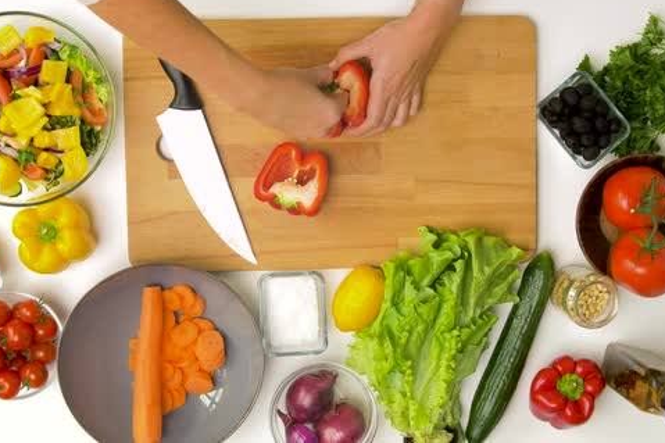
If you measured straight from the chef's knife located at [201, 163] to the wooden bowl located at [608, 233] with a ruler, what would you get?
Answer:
approx. 17.8 inches
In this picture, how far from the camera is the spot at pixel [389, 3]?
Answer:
approx. 45.9 inches
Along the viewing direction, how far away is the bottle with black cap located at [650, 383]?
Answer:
approx. 43.5 inches
